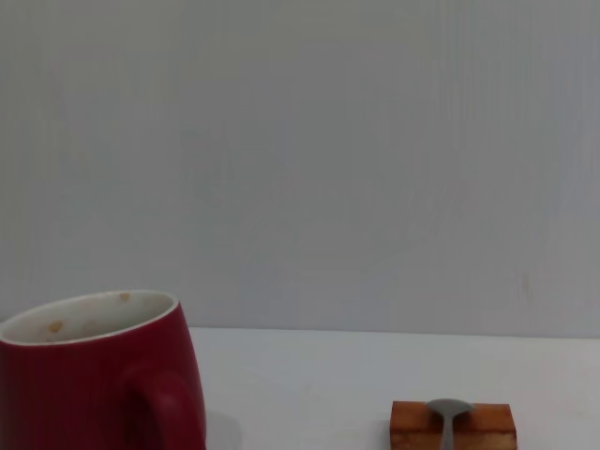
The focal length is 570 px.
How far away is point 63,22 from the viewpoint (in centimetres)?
46.9

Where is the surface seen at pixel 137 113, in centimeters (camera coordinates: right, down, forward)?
(-14.0, -9.3, 47.3)

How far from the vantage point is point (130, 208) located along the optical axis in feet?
1.64

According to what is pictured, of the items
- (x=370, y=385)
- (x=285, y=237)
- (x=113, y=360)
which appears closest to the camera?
(x=113, y=360)

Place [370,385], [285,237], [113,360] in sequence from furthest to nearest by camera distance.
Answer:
[285,237], [370,385], [113,360]

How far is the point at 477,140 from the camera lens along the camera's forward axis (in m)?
0.41

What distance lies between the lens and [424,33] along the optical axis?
40.0cm

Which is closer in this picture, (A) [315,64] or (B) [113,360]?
(B) [113,360]

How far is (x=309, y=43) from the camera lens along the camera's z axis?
0.42m

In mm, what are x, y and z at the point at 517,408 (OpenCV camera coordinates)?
(123, 106, 333)

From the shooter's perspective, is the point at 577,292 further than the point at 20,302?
No

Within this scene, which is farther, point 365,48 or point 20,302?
point 20,302

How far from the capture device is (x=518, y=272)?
1.395 ft

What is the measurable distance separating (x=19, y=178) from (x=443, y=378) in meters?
0.41

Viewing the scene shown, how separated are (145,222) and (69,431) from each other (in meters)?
0.29

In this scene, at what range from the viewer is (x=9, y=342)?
237 mm

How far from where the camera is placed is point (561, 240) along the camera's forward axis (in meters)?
0.41

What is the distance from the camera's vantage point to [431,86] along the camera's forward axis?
40.8 cm

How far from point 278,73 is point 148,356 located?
0.864 feet

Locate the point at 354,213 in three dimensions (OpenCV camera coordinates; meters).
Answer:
(0.038, -0.010, 0.447)

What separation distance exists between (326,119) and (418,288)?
0.493 ft

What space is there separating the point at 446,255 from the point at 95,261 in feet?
1.03

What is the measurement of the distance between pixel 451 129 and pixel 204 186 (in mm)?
203
